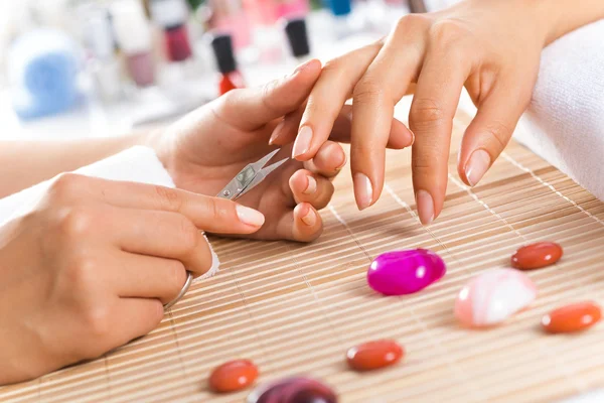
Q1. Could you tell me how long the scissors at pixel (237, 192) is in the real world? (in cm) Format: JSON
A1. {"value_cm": 10.0}

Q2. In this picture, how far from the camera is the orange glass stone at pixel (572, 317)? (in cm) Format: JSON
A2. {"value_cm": 50.9}

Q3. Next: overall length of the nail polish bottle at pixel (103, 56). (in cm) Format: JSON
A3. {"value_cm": 8.5}

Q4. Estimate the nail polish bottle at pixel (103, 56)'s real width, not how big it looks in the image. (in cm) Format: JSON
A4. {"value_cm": 2.4}

